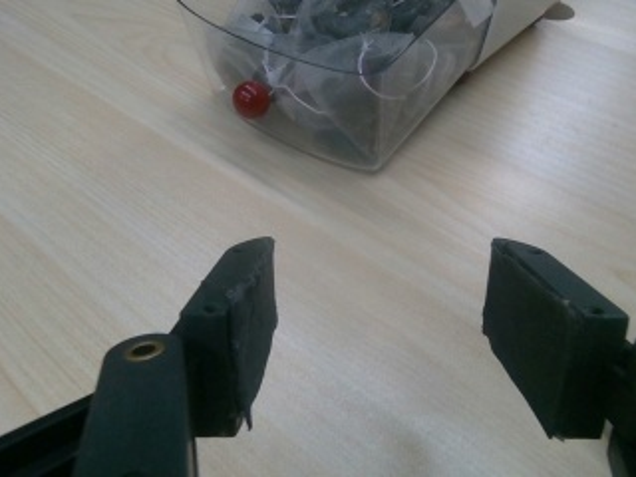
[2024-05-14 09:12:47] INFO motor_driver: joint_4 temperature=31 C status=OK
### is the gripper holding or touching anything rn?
No, the jaws are open with nothing between them.

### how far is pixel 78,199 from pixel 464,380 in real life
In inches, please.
approximately 7.2 inches

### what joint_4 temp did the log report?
The log reported 31 C for joint_4.

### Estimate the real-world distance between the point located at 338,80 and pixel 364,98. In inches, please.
approximately 0.5 inches

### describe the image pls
Two dark gripper fingers are open over a light wood-grain surface, with a clear plastic container of translucent packets and a small shiny red ball near the top.

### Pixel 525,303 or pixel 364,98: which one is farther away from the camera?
pixel 364,98

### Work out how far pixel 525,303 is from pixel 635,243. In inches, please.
approximately 6.1 inches

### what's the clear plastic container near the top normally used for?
Holding or storing small items

